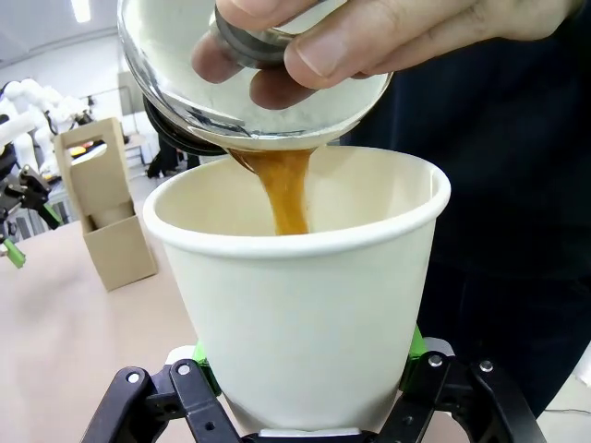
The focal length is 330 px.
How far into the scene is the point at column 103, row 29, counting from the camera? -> 4420 millimeters
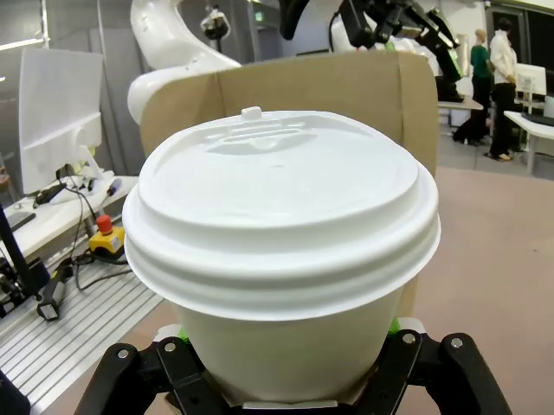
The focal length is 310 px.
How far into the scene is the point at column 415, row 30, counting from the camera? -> 285 millimeters
